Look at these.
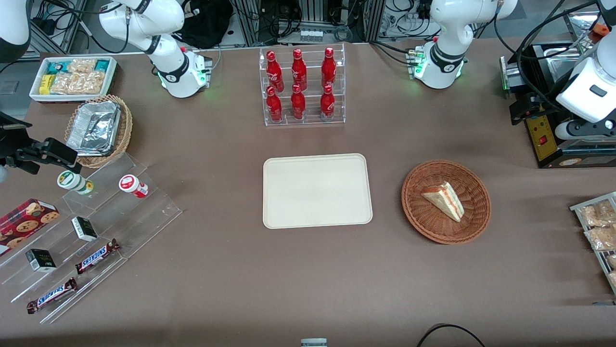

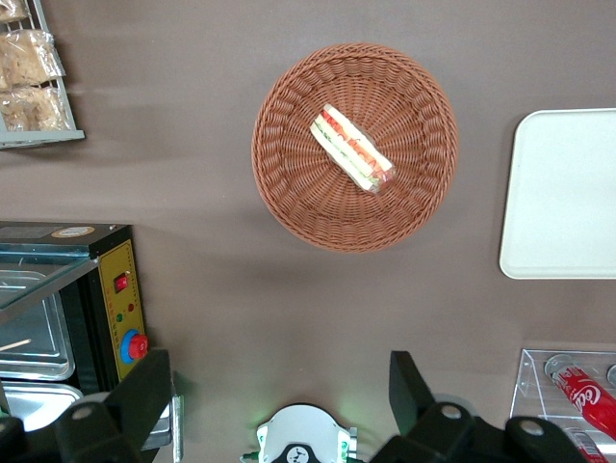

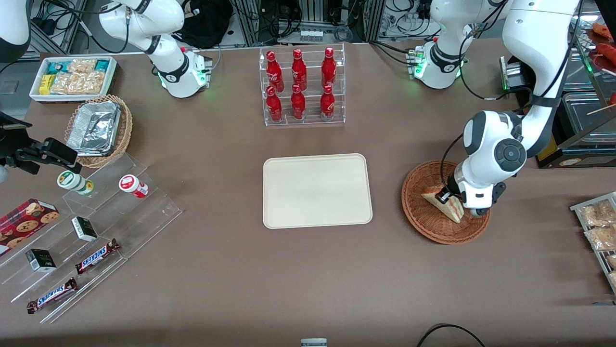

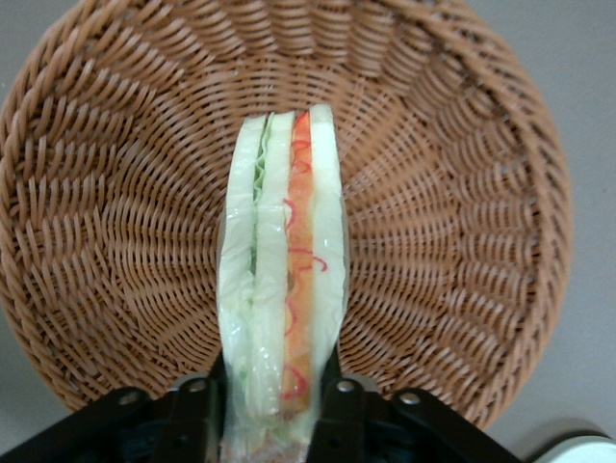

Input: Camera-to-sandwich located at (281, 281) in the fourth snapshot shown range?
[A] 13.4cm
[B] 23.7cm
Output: [A] 13.4cm
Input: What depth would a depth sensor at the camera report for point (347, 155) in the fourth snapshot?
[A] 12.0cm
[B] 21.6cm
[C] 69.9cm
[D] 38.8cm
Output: [B] 21.6cm
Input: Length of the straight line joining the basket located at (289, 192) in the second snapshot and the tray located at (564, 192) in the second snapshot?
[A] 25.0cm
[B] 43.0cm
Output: [B] 43.0cm
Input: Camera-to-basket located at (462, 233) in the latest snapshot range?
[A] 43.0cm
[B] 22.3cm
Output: [B] 22.3cm
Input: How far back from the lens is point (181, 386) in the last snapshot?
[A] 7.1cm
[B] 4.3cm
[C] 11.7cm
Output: [C] 11.7cm
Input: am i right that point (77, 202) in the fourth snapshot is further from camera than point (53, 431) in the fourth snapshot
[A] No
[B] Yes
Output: [B] Yes
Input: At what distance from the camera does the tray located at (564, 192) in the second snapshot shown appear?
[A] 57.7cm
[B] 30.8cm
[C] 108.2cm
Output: [A] 57.7cm
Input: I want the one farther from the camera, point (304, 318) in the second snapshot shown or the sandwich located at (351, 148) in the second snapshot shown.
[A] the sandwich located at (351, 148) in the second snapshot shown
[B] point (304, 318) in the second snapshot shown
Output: [B] point (304, 318) in the second snapshot shown
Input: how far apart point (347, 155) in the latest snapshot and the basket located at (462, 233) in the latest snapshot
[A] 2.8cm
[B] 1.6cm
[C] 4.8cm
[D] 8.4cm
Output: [D] 8.4cm
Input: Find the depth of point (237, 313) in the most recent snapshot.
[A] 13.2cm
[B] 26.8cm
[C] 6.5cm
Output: [A] 13.2cm
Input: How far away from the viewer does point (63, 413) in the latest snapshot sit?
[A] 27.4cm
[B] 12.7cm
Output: [A] 27.4cm
